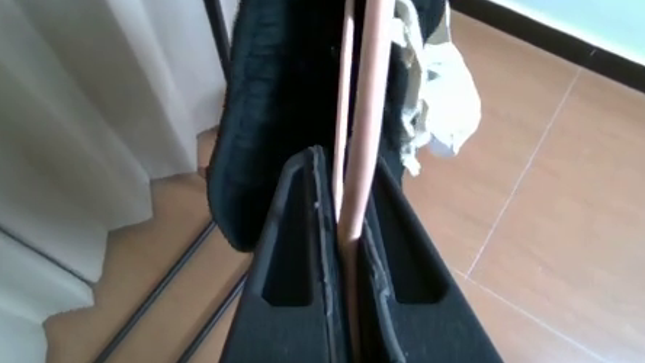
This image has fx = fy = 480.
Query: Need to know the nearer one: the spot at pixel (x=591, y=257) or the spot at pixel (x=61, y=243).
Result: spot at pixel (x=61, y=243)
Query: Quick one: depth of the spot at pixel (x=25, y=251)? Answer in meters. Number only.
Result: 0.91
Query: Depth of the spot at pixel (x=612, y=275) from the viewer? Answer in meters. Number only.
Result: 1.22
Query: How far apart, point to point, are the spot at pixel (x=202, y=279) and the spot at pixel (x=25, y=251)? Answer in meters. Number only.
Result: 0.43
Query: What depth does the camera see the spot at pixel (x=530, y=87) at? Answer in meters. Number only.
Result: 1.51
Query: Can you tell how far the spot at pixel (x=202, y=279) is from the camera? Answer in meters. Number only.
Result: 1.21
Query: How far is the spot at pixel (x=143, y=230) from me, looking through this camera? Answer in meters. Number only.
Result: 1.28
